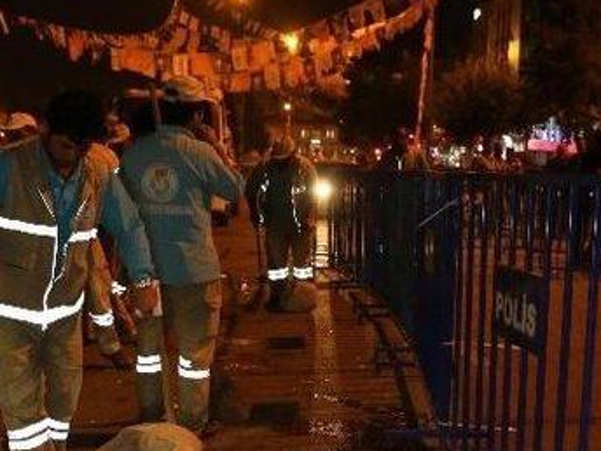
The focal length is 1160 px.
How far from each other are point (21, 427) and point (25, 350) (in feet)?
1.03

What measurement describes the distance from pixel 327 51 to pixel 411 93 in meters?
42.5

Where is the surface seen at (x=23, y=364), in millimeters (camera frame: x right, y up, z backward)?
(-1140, -572, -4720)

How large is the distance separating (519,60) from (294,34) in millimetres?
58964

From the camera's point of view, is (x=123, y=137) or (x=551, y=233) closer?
(x=551, y=233)

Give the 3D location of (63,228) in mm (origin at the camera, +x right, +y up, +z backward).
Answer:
(-984, -11, -4784)

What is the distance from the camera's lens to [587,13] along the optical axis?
147 ft

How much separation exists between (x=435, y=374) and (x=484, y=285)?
1.02 metres

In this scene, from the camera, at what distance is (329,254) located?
13.6 metres

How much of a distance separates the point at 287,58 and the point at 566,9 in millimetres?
27802

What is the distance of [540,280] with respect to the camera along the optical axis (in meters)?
4.41

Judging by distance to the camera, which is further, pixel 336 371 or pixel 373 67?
pixel 373 67

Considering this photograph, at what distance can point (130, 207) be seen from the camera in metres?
5.23

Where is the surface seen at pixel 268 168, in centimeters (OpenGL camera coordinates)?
(-31, 54, -1115)

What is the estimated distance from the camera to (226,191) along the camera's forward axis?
6.09 m

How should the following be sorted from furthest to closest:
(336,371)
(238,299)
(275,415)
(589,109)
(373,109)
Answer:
(373,109) → (589,109) → (238,299) → (336,371) → (275,415)

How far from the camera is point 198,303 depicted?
5.97m

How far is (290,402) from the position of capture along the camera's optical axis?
288 inches

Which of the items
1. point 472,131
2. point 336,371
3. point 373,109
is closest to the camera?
point 336,371

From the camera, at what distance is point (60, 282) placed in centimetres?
481

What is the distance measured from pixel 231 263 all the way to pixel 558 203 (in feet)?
37.6

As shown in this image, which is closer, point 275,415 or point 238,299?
point 275,415

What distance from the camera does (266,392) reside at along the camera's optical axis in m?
7.63
